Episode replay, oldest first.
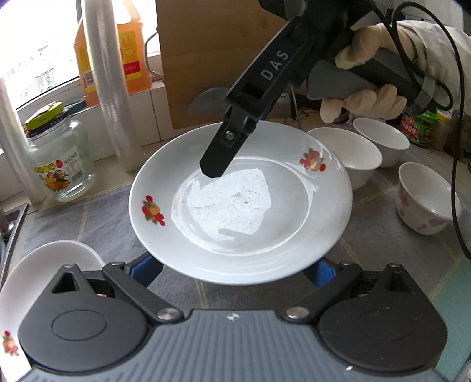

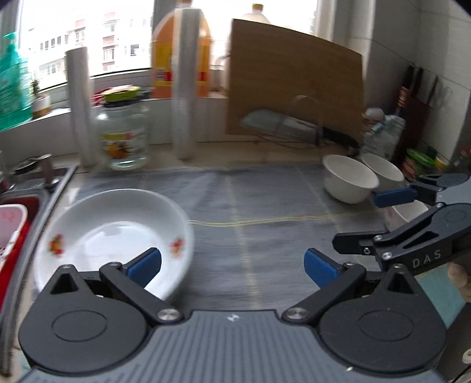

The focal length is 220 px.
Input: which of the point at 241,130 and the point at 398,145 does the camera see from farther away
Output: the point at 398,145
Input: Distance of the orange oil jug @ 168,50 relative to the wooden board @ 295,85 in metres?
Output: ~0.282 metres
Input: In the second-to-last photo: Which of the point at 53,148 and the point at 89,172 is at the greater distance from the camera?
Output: the point at 89,172
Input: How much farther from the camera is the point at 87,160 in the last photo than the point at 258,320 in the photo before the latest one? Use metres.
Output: 0.330 metres
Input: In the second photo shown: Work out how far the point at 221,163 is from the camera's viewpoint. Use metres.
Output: ~0.437 metres
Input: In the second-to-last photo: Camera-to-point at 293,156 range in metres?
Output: ~0.182 metres
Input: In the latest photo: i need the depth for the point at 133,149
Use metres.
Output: ~0.375 metres
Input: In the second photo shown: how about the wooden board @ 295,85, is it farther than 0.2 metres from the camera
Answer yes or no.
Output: yes
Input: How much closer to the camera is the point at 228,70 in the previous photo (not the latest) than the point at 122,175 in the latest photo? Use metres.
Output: 0.061 metres
